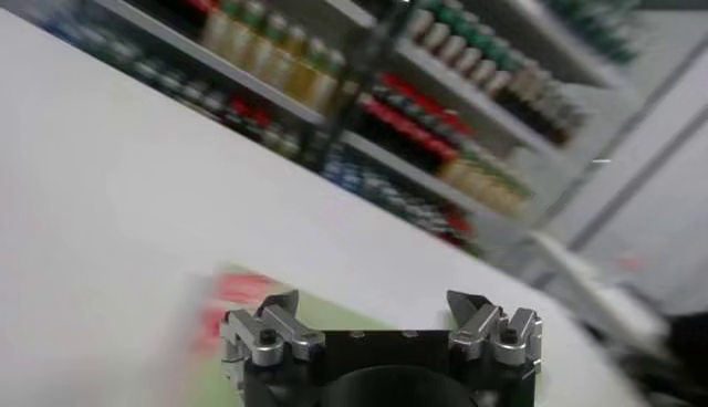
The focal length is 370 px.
Does point (447, 194) lie farther from the camera than the blurred green cloth at (332, 315)? (yes/no)
Yes
Estimate the camera's range to point (679, 124). [metres] No need to be exact.
About 2.2 m
How far off is point (358, 204) from whoever took this picture in metres? No need to be exact.
About 0.6 m
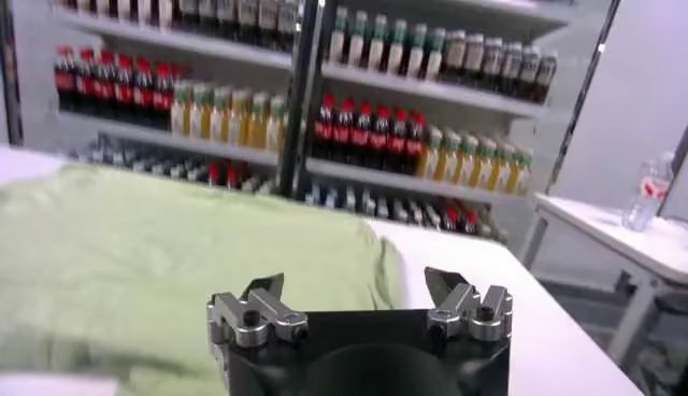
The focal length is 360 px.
Does point (552, 45) lie farther from the camera than point (670, 45)? (yes/no)
No
Estimate the camera's range to point (578, 72). [metres] No need to be exact.
About 1.2 m
How far off is point (588, 52) from whoever took this picture in metres? No need to be exact.
About 1.2 m
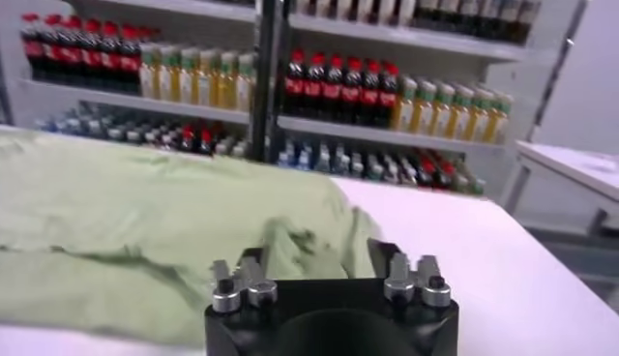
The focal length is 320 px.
Does the cloth at (145, 222) lie farther from the camera than point (361, 177)? (yes/no)
No
Estimate the camera's range to point (316, 64). [metres] No need to be exact.
About 1.2 m
How far off is point (139, 154) from whoever took this picture in metres? No need to be exact.
About 0.5 m
